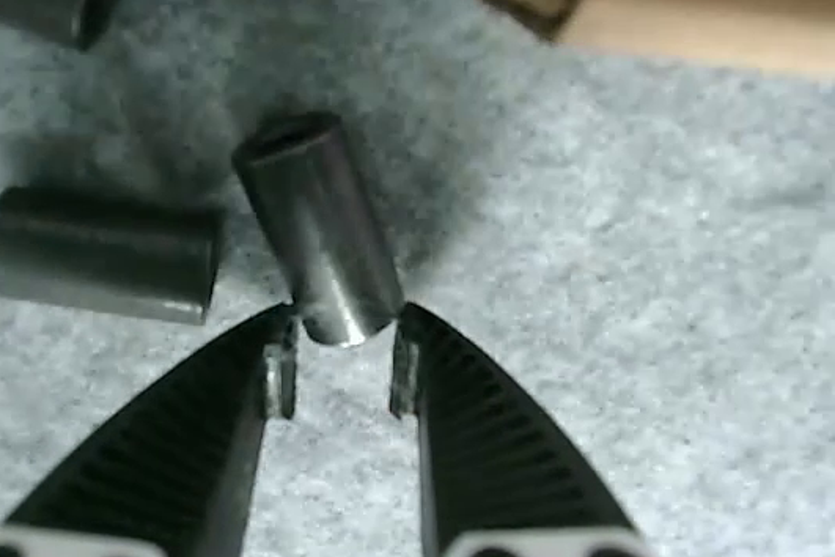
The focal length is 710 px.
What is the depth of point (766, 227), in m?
0.127
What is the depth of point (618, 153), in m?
0.121
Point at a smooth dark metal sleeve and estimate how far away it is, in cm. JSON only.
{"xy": [60, 249], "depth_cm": 10.8}
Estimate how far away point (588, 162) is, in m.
0.121
